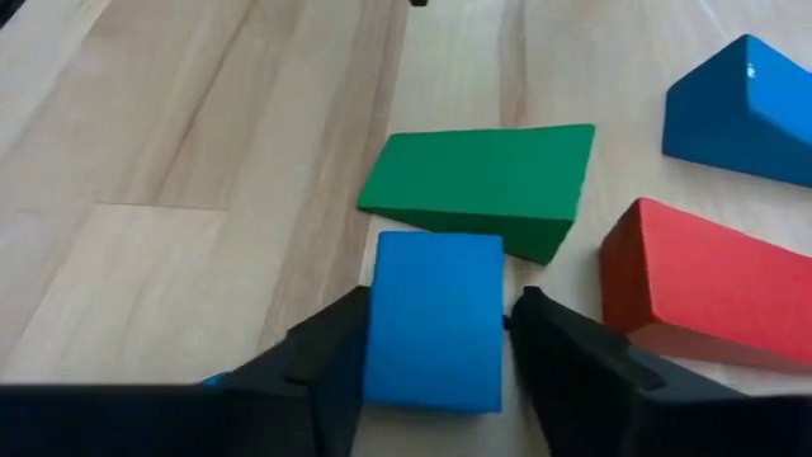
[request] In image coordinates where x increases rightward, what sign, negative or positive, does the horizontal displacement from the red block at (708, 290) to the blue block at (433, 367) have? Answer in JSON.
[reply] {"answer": "negative"}
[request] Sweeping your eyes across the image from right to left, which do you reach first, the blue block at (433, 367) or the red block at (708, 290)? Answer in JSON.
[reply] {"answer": "the red block"}
